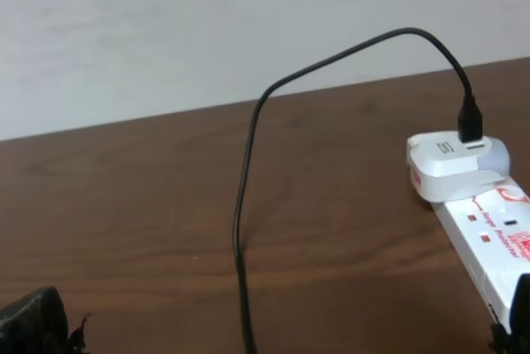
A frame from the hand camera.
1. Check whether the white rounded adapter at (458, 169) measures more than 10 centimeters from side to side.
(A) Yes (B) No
(B) No
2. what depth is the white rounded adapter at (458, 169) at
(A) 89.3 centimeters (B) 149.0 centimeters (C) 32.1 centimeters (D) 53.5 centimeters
(C) 32.1 centimeters
